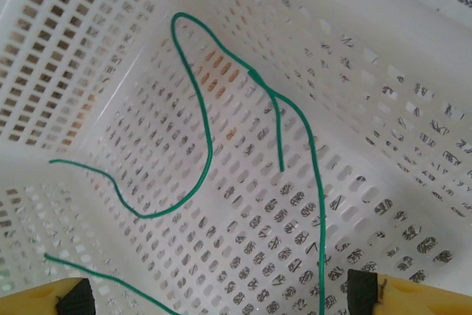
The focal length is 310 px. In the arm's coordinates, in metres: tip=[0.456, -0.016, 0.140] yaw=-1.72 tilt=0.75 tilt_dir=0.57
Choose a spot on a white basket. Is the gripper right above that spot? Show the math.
White basket: at (73, 73)
Where the gripper would land: (321, 244)
Error right in the image ≈ -0.185 m
Error up in the image ≈ 0.138 m
Image right, in the arm's axes = (cos(yaw), sin(yaw)) = (cos(-1.72), sin(-1.72)) = (-0.149, -0.989)
Image up, in the arm's axes = (-sin(yaw), cos(yaw)) = (0.989, -0.149)
Move = error right × image right + error up × image up = -0.185 × (-0.149, -0.989) + 0.138 × (0.989, -0.149) = (0.164, 0.162) m
Goal = tip + move = (0.456, -0.016) + (0.164, 0.162) = (0.620, 0.146) m
Length of the move = √(0.164² + 0.162²) = 0.231 m
Lined up (within 0.02 m)? 0.231 ≥ 0.02, so no
